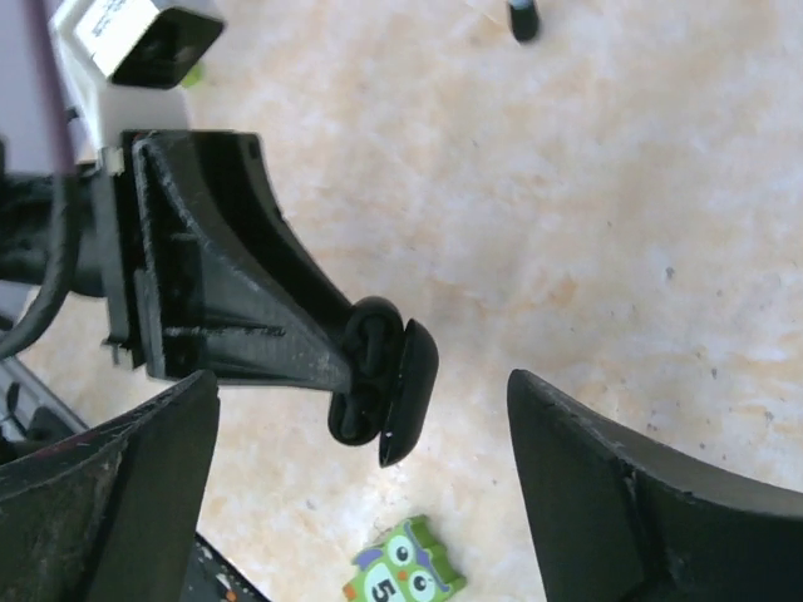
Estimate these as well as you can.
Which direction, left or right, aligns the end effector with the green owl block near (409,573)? For alignment with the green owl block near (409,573), the direction of travel is right.
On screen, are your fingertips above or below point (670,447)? In the image, the fingertips are above point (670,447).
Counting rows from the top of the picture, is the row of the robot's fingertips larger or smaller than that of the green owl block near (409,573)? The row number is smaller for the robot's fingertips.
